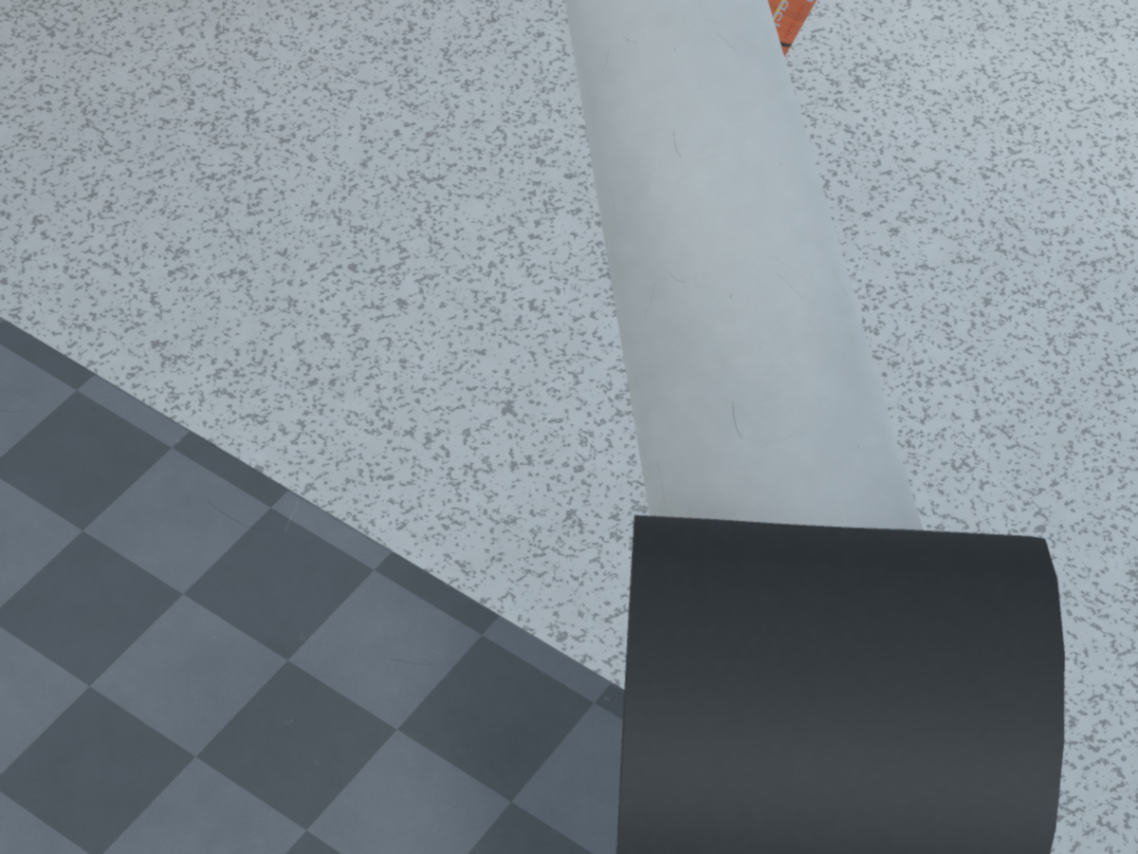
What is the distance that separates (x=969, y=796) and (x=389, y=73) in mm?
1500

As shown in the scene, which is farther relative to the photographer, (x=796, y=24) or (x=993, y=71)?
(x=993, y=71)

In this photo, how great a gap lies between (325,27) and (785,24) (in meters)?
1.093

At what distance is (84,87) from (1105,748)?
90.6 centimetres

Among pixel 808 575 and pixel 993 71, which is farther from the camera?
pixel 993 71

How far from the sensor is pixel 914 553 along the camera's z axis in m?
0.348

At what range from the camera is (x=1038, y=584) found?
34.2 centimetres

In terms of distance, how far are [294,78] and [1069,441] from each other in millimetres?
652

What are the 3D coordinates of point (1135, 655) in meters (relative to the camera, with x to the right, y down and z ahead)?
(0.353, 0.142, 1.446)

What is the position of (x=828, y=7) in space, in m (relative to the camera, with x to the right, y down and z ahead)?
(0.206, -0.334, 1.843)

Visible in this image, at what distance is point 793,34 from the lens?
78.3cm

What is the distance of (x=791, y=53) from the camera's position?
1806 millimetres

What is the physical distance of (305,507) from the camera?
0.720 metres

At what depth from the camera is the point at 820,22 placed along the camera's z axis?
6.006 ft

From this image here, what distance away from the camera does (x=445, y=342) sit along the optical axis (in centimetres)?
160.6

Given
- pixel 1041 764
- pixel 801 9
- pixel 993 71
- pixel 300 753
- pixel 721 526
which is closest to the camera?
pixel 1041 764

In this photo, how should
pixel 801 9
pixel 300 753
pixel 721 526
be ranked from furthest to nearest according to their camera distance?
pixel 801 9
pixel 300 753
pixel 721 526

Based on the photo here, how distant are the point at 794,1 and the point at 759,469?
16.75 inches

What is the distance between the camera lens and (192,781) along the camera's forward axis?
656mm

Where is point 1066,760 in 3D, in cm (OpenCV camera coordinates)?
(30.0, 20.1, 139.6)

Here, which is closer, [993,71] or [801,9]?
[801,9]

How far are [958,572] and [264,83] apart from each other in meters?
1.488

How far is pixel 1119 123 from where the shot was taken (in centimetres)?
176.0
